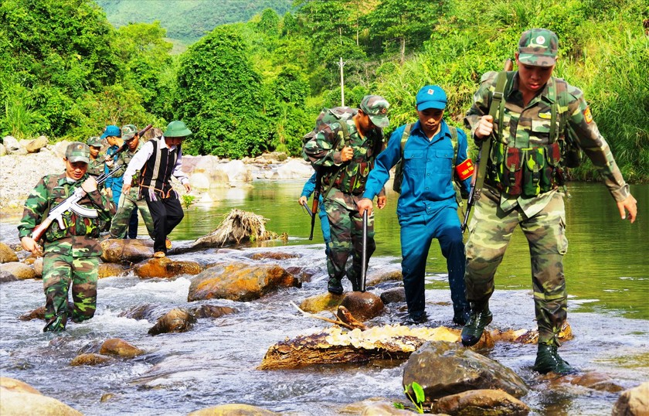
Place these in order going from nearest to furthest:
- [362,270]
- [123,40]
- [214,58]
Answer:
[362,270] < [214,58] < [123,40]

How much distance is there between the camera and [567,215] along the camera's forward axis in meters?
16.5

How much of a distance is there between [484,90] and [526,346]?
2.11 meters

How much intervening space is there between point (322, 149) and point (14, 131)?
29904 millimetres

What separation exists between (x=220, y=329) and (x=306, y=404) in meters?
2.91

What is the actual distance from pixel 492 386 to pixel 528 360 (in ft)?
3.20

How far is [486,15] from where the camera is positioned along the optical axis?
4112 cm

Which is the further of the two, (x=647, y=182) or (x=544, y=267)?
(x=647, y=182)

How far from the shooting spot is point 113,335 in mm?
8102

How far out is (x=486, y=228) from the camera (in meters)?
5.50

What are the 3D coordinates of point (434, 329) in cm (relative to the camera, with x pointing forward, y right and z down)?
(643, 84, 93)

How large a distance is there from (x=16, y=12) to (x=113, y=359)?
3904 cm

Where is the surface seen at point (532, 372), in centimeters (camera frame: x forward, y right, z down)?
(553, 137, 108)

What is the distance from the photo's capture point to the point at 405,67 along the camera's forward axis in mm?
36406

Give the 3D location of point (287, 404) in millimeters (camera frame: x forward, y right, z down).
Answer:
(5324, -237, 1243)

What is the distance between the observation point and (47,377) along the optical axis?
6.52m

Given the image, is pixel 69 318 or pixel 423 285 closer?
pixel 423 285

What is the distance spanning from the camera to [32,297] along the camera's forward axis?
34.6ft

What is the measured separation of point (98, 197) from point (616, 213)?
36.9 ft

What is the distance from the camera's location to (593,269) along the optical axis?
1006 centimetres

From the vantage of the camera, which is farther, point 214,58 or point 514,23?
point 214,58

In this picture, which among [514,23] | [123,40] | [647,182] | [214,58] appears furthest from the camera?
[123,40]

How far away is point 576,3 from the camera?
129 ft
